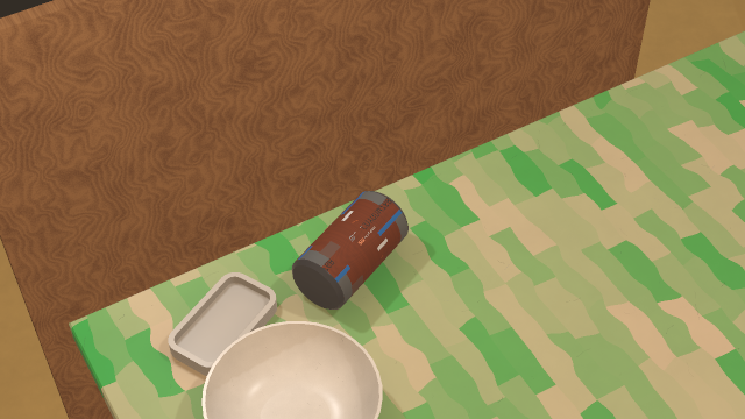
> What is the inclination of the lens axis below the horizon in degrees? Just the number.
48
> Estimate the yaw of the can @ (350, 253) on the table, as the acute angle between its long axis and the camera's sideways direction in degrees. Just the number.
55
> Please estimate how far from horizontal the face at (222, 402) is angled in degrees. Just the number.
49
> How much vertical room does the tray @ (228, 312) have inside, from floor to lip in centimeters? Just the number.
1.0
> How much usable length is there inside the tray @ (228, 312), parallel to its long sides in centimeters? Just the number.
10.1
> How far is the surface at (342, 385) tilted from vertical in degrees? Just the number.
55
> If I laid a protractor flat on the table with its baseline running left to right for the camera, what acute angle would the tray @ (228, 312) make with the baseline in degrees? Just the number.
57
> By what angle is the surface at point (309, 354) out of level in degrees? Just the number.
44
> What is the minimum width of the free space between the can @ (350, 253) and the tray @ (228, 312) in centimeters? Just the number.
2.3
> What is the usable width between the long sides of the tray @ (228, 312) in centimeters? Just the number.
5.4
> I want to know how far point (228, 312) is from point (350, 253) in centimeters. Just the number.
14.1
